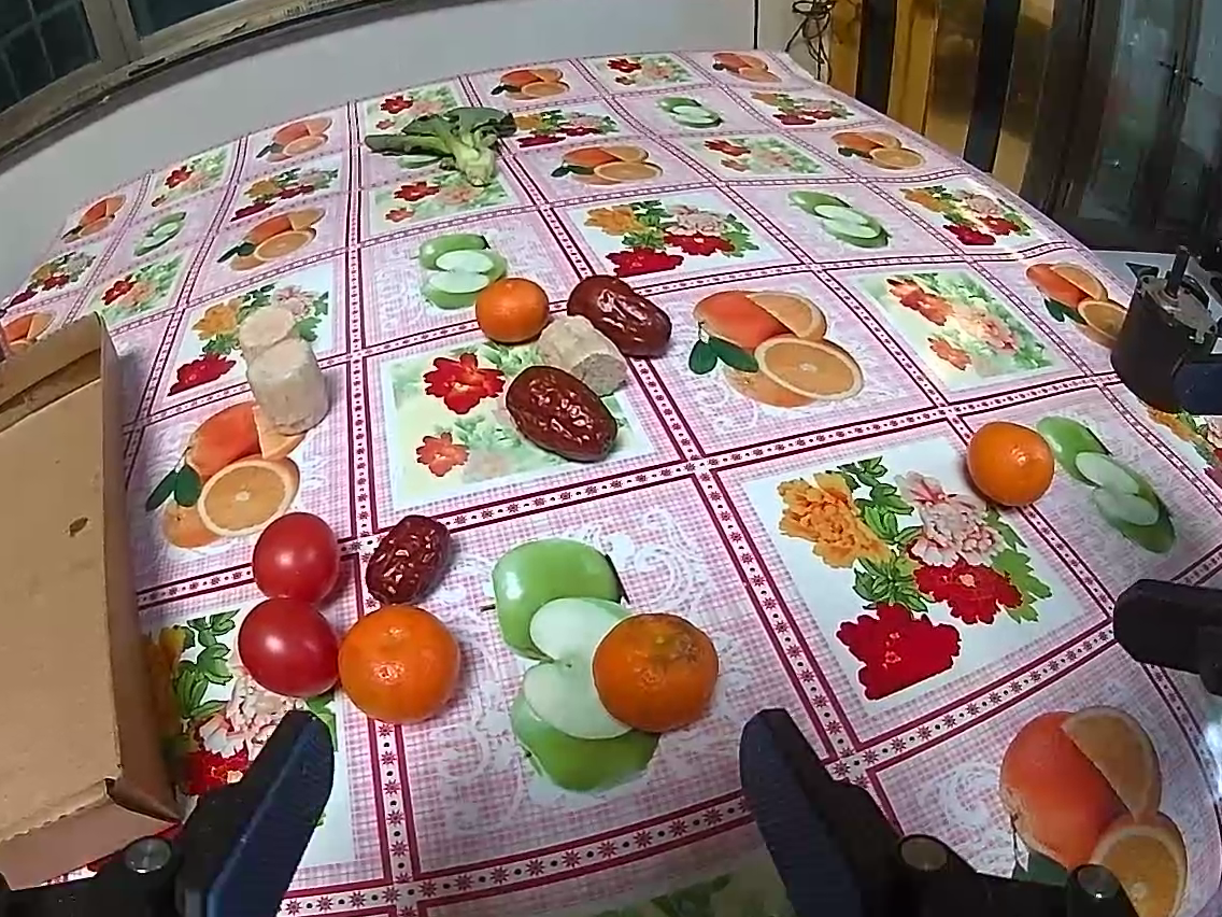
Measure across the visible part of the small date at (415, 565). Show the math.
Physical size ~ 2.3 cm
Opposite edges: (376, 544), (439, 578)
Size in the image = sqrt((439 - 376)**2 + (578 - 544)**2) = 72 px
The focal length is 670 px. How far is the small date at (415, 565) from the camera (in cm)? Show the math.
Depth = focal length * physical size / size in the image = 670 * 2.3 / 72 = 21.4 cm
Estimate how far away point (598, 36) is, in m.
1.12
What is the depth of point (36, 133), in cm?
91.9
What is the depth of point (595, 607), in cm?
20.8
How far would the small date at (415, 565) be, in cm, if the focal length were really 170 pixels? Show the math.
Depth = focal length * physical size / size in the image = 170 * 2.3 / 72 = 5.4 cm
